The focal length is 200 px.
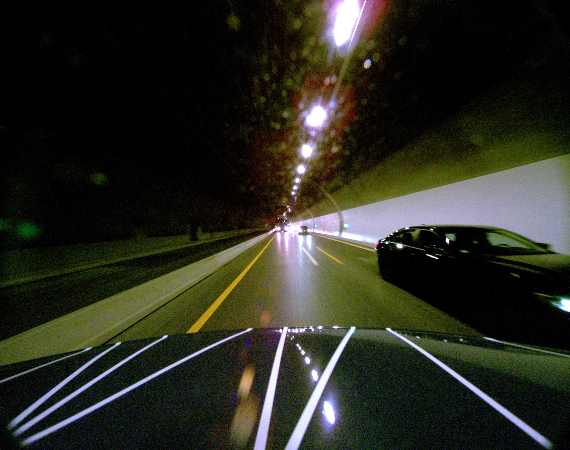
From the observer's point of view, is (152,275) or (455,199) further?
(455,199)

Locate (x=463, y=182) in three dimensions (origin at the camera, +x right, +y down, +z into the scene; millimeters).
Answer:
(6444, -1617, 7286)

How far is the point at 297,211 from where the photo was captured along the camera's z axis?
6098cm

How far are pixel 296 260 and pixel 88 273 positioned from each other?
8396mm

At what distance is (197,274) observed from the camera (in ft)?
18.2

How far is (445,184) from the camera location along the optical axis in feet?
26.3

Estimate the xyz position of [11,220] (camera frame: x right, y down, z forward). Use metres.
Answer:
(-10.08, -0.25, 7.36)

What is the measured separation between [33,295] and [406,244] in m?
10.5

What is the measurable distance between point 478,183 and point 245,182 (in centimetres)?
2347

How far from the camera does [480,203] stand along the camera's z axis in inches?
271

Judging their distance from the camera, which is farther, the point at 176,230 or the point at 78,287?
the point at 176,230

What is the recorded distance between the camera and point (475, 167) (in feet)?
21.7

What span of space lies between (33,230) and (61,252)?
134 centimetres

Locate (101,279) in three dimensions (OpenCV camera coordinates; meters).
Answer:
(-6.48, 1.81, 7.01)

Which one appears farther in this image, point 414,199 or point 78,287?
point 414,199

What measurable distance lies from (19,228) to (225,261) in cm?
777

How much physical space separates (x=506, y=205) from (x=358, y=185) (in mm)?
9505

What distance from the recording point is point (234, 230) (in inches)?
1566

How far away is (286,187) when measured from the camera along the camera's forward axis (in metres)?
33.1

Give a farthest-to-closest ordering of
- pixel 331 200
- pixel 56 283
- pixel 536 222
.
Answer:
pixel 331 200 → pixel 56 283 → pixel 536 222

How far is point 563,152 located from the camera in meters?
4.62

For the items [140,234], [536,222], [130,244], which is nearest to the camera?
[536,222]

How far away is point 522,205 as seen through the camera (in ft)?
18.6
